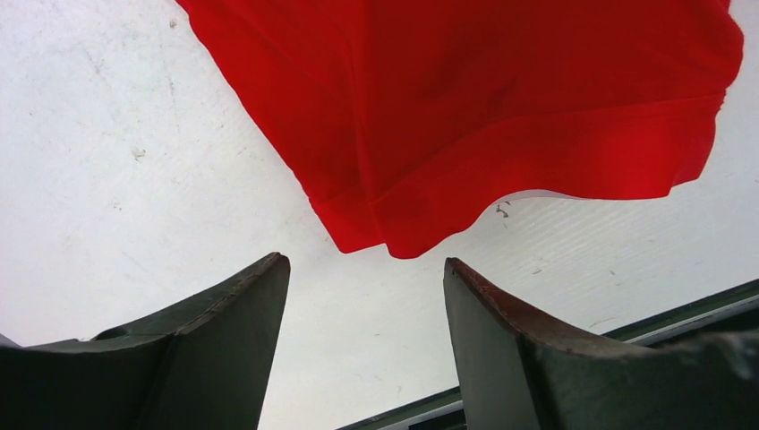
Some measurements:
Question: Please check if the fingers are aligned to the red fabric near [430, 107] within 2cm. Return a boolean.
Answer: false

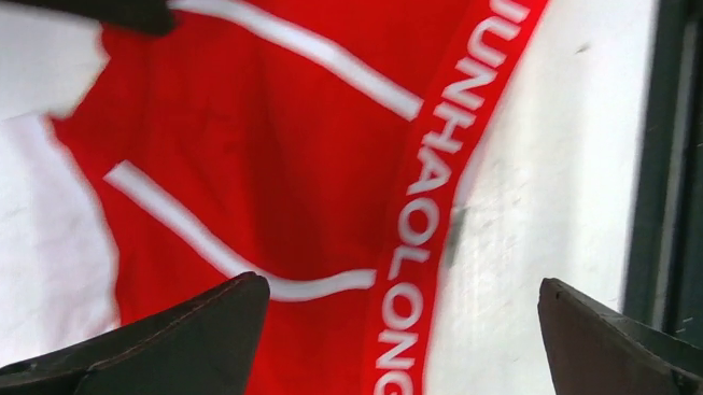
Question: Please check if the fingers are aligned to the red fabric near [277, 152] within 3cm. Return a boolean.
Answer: false

